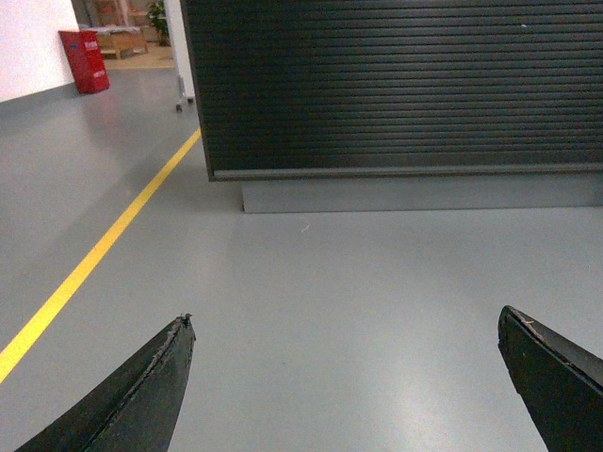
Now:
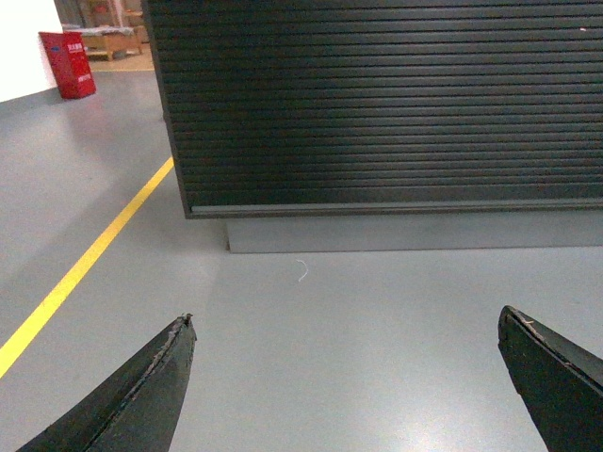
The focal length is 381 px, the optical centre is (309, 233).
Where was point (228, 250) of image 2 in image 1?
[243, 210]
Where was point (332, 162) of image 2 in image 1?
[333, 132]
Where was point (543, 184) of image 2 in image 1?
[508, 150]
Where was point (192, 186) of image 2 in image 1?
[216, 153]
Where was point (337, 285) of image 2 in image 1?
[338, 236]
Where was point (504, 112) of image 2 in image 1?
[473, 89]
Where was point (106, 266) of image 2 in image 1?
[142, 224]
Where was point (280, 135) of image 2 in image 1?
[290, 109]
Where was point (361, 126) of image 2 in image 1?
[356, 101]
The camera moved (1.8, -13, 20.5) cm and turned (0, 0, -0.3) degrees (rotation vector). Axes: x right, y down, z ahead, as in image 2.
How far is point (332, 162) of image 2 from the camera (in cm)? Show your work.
Match in image 1: (333, 132)
Lens distortion: small
Corrected for the turn = (333, 132) rotated by (0, 0, 0.3) degrees = (334, 132)
Shift in y = 132 − 162 = -30 px
Pixels from centre = 132 − 233 = -101 px
Depth = (focal length × move down − pixels from centre × move ahead) / shift = (381 × (-13) − (-101) × 20.5) / (-30) = (-4953 − (-2070.5)) / (-30) = -2882.5 / (-30) = 96.1 cm
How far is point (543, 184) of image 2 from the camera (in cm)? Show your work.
Match in image 1: (508, 150)
Lens distortion: small
Corrected for the turn = (508, 150) rotated by (0, 0, 0.3) degrees = (508, 151)
Shift in x = 508 − 543 = -35 px
Pixels from centre = 508 − 309 = 199 px
Depth = (focal length × move right − pixels from centre × move ahead) / shift = (381 × 1.8 − 199 × 20.5) / (-35) = (685.8 − 4079.5) / (-35) = -3393.7 / (-35) = 97.0 cm
